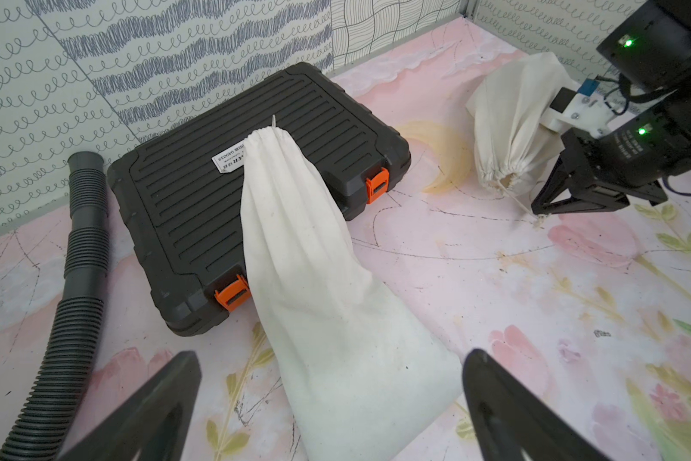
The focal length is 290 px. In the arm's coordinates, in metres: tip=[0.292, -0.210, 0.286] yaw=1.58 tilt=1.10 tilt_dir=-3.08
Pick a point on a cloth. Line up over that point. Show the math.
Cloth: pixel (372, 376)
Going straight down, the gripper lands at: (353, 404)
Gap right in the image ≈ 0.017 m
Gap up in the image ≈ 0.017 m
Image right, in the arm's axes = (cos(yaw), sin(yaw)) = (cos(1.58), sin(1.58)) = (-0.009, 1.000)
Image up, in the arm's axes = (-sin(yaw), cos(yaw)) = (-1.000, -0.009)
Move = gap right × image right + gap up × image up = 0.017 × (-0.009, 1.000) + 0.017 × (-1.000, -0.009) = (-0.017, 0.017) m
New position = tip + move = (0.292, -0.210) + (-0.017, 0.017) = (0.275, -0.193) m
Length of the move = √((-0.017)² + 0.017²) = 0.024 m
Lined up to begin with (within 0.02 m)? 0.024 ≥ 0.02, so no
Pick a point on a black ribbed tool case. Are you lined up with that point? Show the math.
Black ribbed tool case: pixel (179, 200)
Going straight down, the gripper lands at: (353, 404)
Gap right in the image ≈ -0.213 m
Gap up in the image ≈ 0.208 m
Image right, in the arm's axes = (cos(yaw), sin(yaw)) = (cos(1.58), sin(1.58)) = (-0.009, 1.000)
Image up, in the arm's axes = (-sin(yaw), cos(yaw)) = (-1.000, -0.009)
Move = gap right × image right + gap up × image up = -0.213 × (-0.009, 1.000) + 0.208 × (-1.000, -0.009) = (-0.206, -0.215) m
New position = tip + move = (0.292, -0.210) + (-0.206, -0.215) = (0.086, -0.425) m
Length of the move = √((-0.206)² + (-0.215)²) = 0.298 m
Lined up (within 0.02 m)? 0.298 ≥ 0.02, so no
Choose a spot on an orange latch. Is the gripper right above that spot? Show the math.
Orange latch: pixel (234, 294)
Going straight down, the gripper lands at: (353, 404)
Gap right in the image ≈ -0.132 m
Gap up in the image ≈ 0.101 m
Image right, in the arm's axes = (cos(yaw), sin(yaw)) = (cos(1.58), sin(1.58)) = (-0.009, 1.000)
Image up, in the arm's axes = (-sin(yaw), cos(yaw)) = (-1.000, -0.009)
Move = gap right × image right + gap up × image up = -0.132 × (-0.009, 1.000) + 0.101 × (-1.000, -0.009) = (-0.100, -0.133) m
New position = tip + move = (0.292, -0.210) + (-0.100, -0.133) = (0.192, -0.343) m
Length of the move = √((-0.100)² + (-0.133)²) = 0.166 m
Lined up (within 0.02 m)? 0.166 ≥ 0.02, so no
